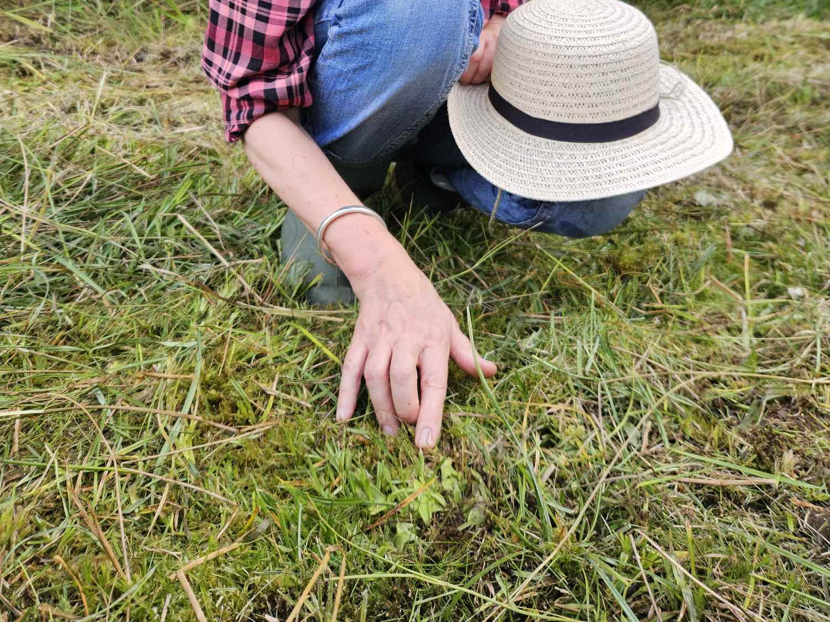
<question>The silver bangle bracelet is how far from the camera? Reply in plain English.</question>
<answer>The scene depth at the silver bangle bracelet is 79.7 cm.</answer>
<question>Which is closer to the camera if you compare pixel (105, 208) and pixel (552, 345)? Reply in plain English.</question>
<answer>In the comparison between pixel (105, 208) and pixel (552, 345), the closer to the camera is pixel (552, 345).</answer>
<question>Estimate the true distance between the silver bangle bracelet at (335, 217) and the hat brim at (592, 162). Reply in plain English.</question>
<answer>In the real scene, the silver bangle bracelet at (335, 217) and the hat brim at (592, 162) are separated by 26.8 cm, point to point.</answer>
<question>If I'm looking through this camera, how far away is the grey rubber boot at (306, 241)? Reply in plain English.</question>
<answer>The range from the camera to the grey rubber boot at (306, 241) is 96.4 cm.</answer>
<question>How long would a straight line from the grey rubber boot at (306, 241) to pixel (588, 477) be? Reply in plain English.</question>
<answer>The direct distance between the grey rubber boot at (306, 241) and pixel (588, 477) works out to 41.0 cm.</answer>
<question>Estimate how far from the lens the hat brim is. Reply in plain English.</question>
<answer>Along the camera's viewing axis, the hat brim is 85.0 cm out.</answer>
